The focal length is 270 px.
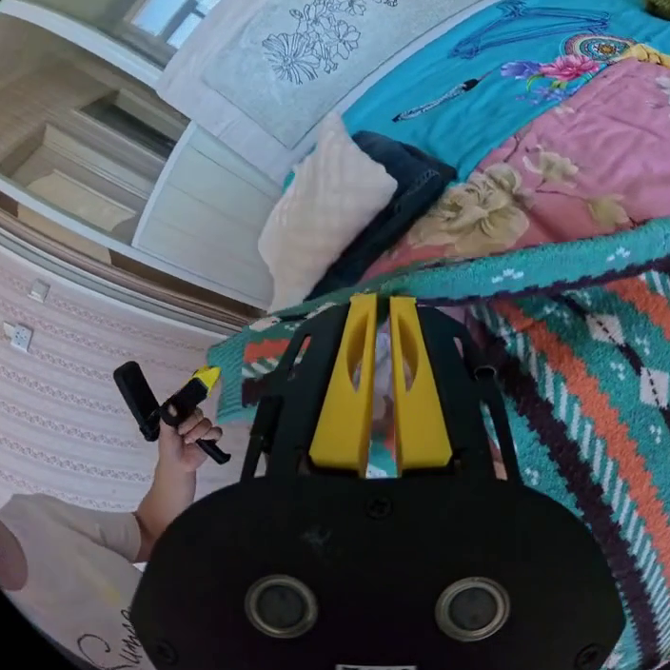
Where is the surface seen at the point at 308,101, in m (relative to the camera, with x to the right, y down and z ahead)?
(-0.089, -0.556, 0.494)

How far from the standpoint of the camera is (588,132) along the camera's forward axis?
161 millimetres

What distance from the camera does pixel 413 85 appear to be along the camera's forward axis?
0.40 metres

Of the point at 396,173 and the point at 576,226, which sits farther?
the point at 396,173

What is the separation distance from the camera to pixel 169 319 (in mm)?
1237

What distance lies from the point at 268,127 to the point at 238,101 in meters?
0.10

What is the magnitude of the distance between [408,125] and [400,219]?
25.8 centimetres

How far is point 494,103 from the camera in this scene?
26.8 cm

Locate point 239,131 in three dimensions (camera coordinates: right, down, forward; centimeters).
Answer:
(-26.6, -49.5, 53.7)

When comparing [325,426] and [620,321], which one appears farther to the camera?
[620,321]

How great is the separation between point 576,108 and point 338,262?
0.41 m

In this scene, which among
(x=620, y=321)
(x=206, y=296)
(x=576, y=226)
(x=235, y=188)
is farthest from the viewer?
(x=206, y=296)

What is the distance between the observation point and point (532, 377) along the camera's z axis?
0.567 feet

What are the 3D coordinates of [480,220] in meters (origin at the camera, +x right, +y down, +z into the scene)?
(0.165, -0.130, 0.257)

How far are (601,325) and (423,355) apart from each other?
187mm

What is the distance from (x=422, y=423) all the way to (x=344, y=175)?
1.046 ft

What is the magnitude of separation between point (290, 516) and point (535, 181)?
13.98 inches

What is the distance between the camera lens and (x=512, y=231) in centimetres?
22.6

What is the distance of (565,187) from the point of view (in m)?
0.18

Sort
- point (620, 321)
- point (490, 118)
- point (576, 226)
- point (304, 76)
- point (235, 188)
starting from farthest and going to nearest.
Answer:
point (235, 188)
point (304, 76)
point (490, 118)
point (576, 226)
point (620, 321)

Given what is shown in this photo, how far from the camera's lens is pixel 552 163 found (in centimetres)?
19.8

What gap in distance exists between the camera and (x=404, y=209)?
0.31m
